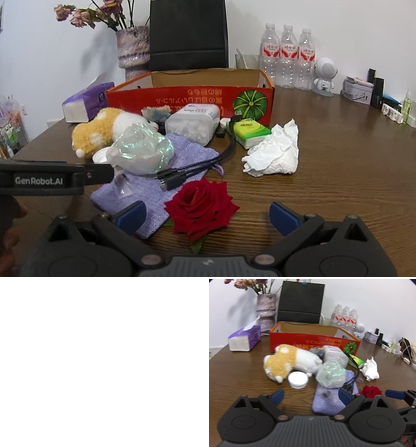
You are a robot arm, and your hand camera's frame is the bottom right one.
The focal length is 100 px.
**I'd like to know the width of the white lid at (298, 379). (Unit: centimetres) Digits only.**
4.3

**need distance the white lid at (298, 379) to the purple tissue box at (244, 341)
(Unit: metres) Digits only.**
0.253

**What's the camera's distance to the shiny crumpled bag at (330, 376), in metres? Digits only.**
0.179

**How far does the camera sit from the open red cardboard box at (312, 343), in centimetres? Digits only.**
32.3

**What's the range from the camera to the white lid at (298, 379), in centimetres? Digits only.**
20.0

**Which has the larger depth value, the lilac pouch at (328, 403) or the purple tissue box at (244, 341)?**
purple tissue box

